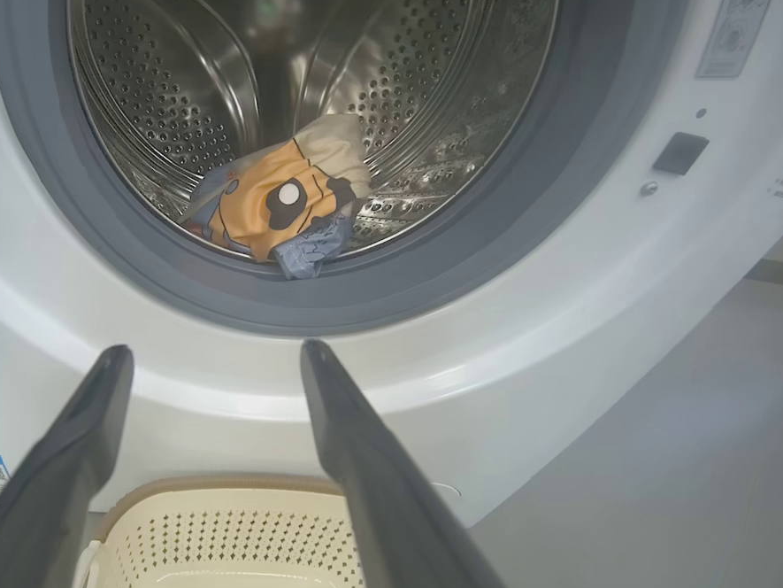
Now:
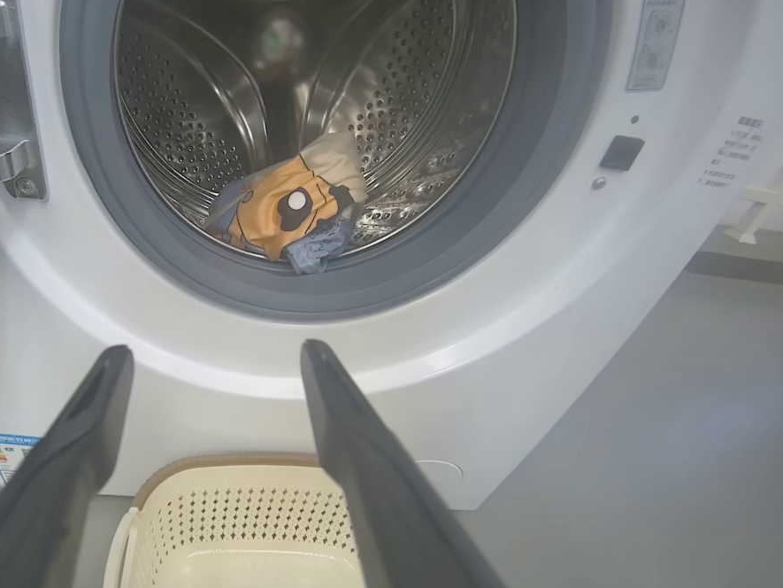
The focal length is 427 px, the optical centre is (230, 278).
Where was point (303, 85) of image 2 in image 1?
[301, 57]
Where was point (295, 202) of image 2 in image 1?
[286, 196]
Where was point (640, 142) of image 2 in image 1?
[703, 141]
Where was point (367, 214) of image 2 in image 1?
[366, 205]
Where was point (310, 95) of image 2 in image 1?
[308, 69]
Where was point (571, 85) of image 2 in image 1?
[635, 66]
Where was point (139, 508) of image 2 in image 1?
[102, 539]
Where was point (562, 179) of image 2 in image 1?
[608, 181]
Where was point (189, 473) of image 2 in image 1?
[163, 496]
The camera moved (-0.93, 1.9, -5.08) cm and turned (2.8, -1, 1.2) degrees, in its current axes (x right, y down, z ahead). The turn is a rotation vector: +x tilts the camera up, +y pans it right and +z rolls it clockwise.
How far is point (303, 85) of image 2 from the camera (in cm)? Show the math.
In image 1: (301, 57)
Lens distortion: small
Without the rotation = (301, 57) rotated by (-2.8, 1, -1.2) degrees = (303, 81)
Disparity in y = 81 - 85 = -4 px, too small to triangulate
Estimated depth ≈ 54.2 cm
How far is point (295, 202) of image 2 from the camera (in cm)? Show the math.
In image 1: (286, 196)
Lens distortion: small
Without the rotation = (286, 196) rotated by (-2.8, 1, -1.2) degrees = (292, 216)
Disparity in y = 216 - 202 = 14 px
Pixels from centre = 216 - 278 = -62 px
Depth = (focal length · move down - pixels from centre · move ahead) / disparity = (427 · 1.9 - (-62) · (-5.08)) / 14 = (811.3 - 314.96) / 14 = 496.34 / 14 = 35.5 cm
